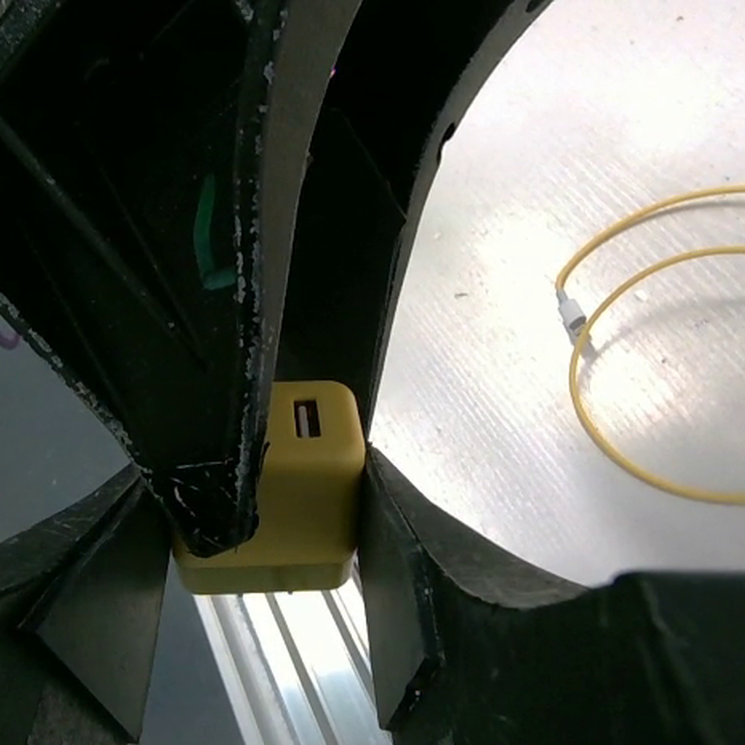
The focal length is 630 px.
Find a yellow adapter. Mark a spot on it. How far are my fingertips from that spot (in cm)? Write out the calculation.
Where the fingertips would meet: pixel (265, 458), depth ≈ 14.9 cm
Yellow adapter: pixel (301, 547), depth ≈ 12.9 cm
Forward = object depth - fingertip depth = 12.9 - 14.9 = -2.0 cm
Right of the fingertips ≈ 0.8 cm
Down from the fingertips ≈ 1.6 cm
Total distance = √(forward² + right² + down²) = √((-2.0)² + 0.8² + 1.6²) = 2.7 cm
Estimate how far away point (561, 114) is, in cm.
33.4
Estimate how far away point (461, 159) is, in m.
0.357
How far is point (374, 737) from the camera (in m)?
0.277
